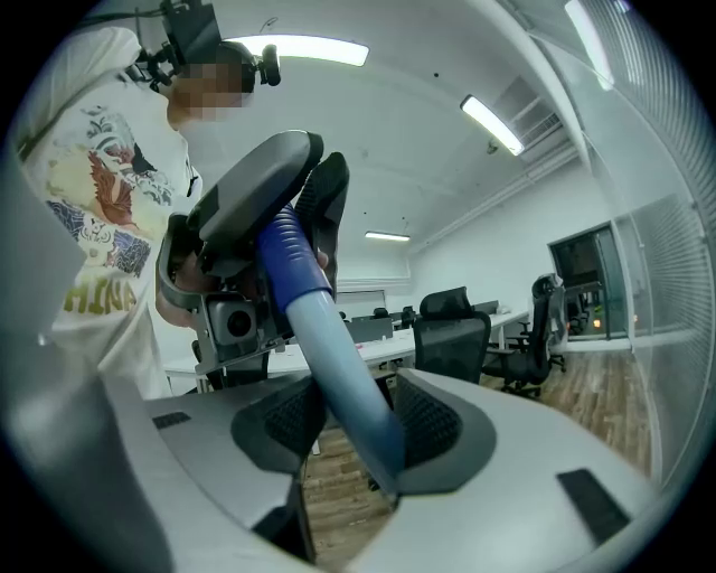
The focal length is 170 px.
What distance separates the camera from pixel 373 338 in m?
1.975

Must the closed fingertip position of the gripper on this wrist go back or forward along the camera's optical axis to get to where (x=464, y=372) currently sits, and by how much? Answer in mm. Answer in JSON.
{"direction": "forward", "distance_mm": 697}

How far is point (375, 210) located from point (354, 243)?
4.524 feet

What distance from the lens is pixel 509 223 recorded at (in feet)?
8.856

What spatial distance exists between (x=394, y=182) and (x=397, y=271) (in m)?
3.007

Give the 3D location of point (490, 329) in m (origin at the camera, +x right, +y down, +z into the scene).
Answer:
(0.687, 0.219, 0.755)

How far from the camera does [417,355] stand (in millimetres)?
1125

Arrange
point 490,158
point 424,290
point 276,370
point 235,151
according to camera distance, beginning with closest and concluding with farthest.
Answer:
point 276,370
point 235,151
point 490,158
point 424,290

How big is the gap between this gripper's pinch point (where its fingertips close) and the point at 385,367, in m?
3.604

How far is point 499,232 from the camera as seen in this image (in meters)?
2.935

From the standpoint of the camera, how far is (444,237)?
437.5cm

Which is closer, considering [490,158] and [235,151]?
[235,151]

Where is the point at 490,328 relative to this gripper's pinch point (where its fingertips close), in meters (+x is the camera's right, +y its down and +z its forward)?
(0.694, 0.160, 0.649)

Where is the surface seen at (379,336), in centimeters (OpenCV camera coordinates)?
(22.8, 59.0, 202.2)

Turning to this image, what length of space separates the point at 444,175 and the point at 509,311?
3.028 meters

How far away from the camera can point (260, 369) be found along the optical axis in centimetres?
102.1

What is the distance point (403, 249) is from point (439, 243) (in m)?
1.406

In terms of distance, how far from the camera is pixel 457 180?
2.987 meters

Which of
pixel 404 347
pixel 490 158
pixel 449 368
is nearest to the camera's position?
pixel 449 368

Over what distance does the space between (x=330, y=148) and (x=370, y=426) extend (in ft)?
10.660

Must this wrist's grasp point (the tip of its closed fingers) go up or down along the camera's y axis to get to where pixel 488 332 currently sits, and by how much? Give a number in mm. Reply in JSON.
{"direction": "down", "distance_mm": 183}

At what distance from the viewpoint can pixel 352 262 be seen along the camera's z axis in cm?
510.1

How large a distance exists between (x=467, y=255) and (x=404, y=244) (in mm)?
2339

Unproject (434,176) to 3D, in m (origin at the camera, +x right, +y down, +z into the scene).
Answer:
(1.502, -2.298, 2.923)

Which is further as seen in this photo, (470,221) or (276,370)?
(470,221)

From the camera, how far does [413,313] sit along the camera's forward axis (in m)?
5.020
